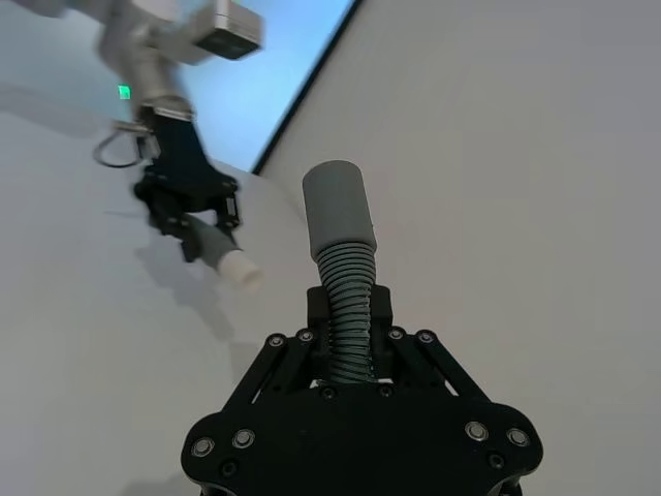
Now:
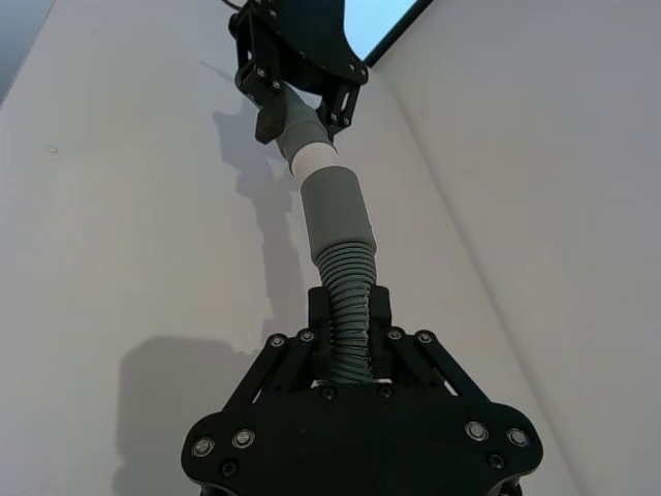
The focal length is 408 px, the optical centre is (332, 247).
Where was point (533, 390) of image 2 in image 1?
hidden
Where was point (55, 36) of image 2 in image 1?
out of view
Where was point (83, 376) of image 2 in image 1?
out of view
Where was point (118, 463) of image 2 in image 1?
out of view
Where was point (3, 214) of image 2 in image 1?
out of view
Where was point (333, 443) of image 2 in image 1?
on the gripper
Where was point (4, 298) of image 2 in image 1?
out of view
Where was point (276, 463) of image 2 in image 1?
on the gripper
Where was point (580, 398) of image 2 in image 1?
hidden
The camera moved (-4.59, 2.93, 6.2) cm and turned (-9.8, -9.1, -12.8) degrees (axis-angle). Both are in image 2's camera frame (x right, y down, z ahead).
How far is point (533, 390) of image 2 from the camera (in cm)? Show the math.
Same point in image 1: hidden, so can't triangulate
Depth by eye ≈ 47.7 cm
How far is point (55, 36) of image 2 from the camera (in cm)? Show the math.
Same point in image 1: out of view, so can't triangulate
Depth by eye ≈ 28.4 cm
